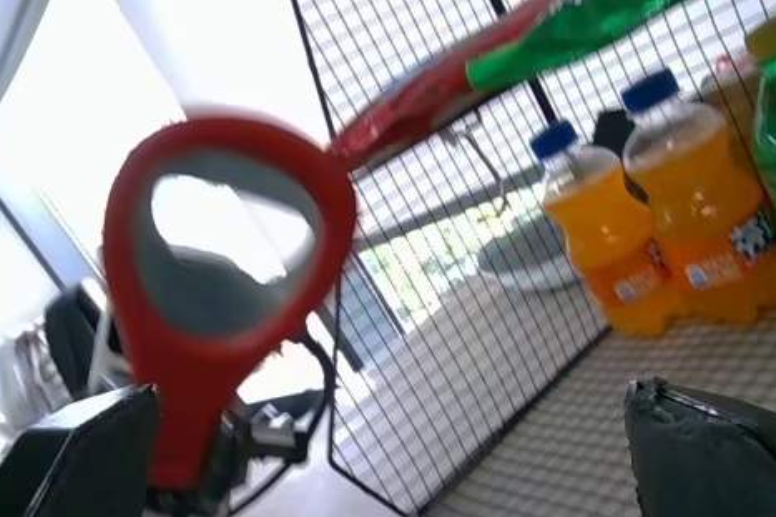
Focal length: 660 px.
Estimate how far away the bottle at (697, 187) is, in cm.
37.8
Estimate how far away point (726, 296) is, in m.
0.372
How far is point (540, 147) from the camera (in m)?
0.422
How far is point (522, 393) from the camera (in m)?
0.462
